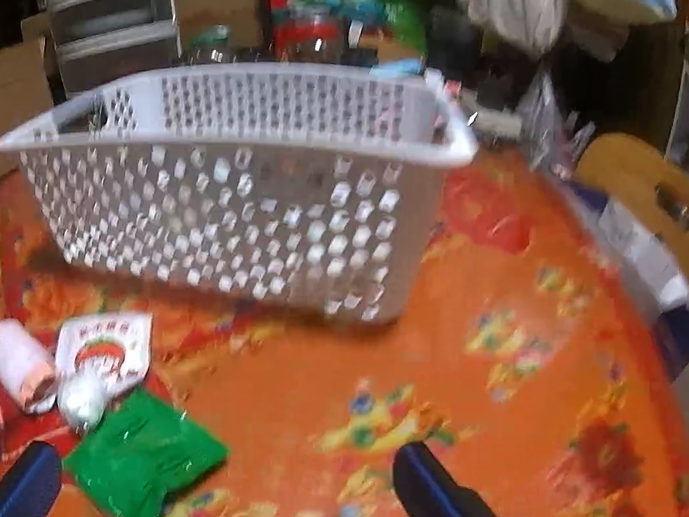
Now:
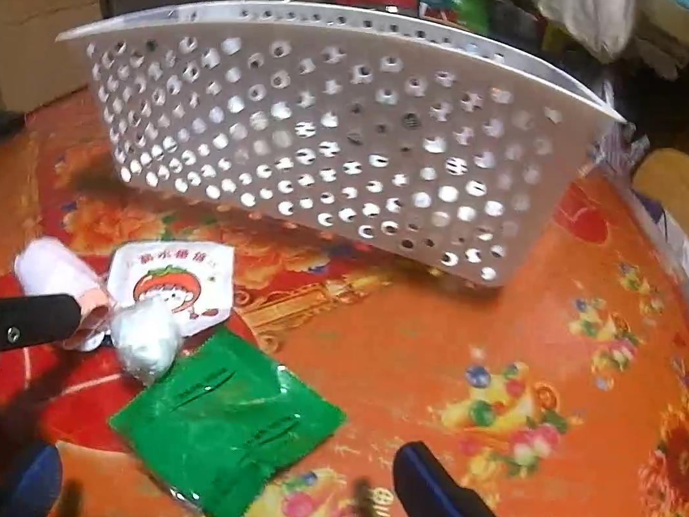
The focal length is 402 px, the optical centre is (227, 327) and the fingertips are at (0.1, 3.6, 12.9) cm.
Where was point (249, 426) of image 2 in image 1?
[154, 461]
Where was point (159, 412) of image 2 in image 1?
[94, 454]
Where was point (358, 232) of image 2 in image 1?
[252, 292]
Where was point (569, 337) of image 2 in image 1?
[466, 354]
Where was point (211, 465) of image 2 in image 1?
[127, 490]
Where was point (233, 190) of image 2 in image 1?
[150, 266]
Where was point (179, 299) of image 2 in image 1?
[108, 364]
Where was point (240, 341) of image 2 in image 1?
[153, 395]
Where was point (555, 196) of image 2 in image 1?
[418, 236]
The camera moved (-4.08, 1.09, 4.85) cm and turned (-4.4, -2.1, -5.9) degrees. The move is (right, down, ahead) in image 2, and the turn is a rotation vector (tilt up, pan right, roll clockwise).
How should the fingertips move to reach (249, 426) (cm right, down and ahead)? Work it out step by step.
In image 1: (154, 461)
Lens distortion: too large to triangulate
Estimated depth ≈ 13.7 cm
Right of the camera = (x − centre x) × depth / focal length = (249 − 227) × 13.7 / 402 = 0.7 cm
Down from the camera = (y − centre y) × depth / focal length = (426 − 327) × 13.7 / 402 = 3.4 cm
From the fingertips = (right, down, depth) − fingertips = (0.7, 3.4, 13.7) − (0.1, 3.6, 12.9) = (0.6, -0.2, 0.8) cm
Between the fingers? maybe
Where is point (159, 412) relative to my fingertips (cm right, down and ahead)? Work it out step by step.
In image 1: (94, 454)
Lens distortion: too large to triangulate
Estimated depth ≈ 14.6 cm
Right of the camera = (x − centre x) × depth / focal length = (159 − 227) × 14.6 / 402 = -2.5 cm
Down from the camera = (y − centre y) × depth / focal length = (412 − 327) × 14.6 / 402 = 3.1 cm
From the fingertips = (right, down, depth) − fingertips = (-2.5, 3.1, 14.6) − (0.1, 3.6, 12.9) = (-2.6, -0.5, 1.7) cm
Between the fingers? no
